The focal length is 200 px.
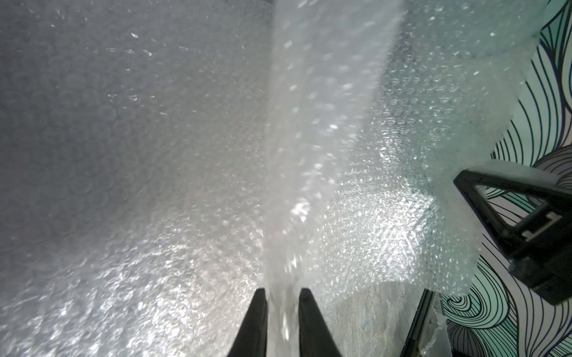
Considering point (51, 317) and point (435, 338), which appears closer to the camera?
point (51, 317)

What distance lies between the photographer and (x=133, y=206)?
5.29 inches

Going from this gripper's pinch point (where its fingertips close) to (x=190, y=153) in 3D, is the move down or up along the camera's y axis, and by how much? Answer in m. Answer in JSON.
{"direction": "up", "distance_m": 0.070}

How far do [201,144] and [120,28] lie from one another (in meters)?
0.087

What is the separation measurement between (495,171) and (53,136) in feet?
1.186

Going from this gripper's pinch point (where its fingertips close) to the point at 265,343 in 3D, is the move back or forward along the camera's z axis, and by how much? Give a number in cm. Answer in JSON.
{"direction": "back", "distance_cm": 1.8}

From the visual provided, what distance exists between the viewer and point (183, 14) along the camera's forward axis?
16.2cm

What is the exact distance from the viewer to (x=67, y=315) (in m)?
0.113

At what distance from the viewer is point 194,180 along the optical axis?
6.23 inches

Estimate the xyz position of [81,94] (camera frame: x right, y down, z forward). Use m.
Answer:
(-0.123, -0.049, 0.122)

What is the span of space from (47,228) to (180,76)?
122mm

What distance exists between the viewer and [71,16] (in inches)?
4.79

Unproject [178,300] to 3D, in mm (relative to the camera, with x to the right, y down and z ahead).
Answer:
(-76, 83, 147)

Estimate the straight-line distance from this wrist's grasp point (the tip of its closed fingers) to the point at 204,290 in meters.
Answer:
0.094

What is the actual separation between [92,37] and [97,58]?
1.2 cm

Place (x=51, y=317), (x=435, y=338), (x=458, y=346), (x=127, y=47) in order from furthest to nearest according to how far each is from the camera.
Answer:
(x=458, y=346)
(x=435, y=338)
(x=127, y=47)
(x=51, y=317)

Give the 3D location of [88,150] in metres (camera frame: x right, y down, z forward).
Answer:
(-0.119, -0.018, 0.122)

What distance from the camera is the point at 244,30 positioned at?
19.7 cm

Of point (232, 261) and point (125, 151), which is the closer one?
point (125, 151)

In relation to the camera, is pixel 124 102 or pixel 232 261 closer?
pixel 124 102

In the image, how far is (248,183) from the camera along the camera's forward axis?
0.613ft

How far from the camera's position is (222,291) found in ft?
0.551

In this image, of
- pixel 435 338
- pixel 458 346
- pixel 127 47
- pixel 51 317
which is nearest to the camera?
pixel 51 317

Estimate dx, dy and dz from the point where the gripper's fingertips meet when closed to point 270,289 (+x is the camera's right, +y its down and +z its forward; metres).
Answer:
(-0.012, 0.049, 0.102)

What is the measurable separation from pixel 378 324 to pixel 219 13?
0.440 m

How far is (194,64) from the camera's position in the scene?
0.164m

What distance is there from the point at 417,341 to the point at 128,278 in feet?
1.763
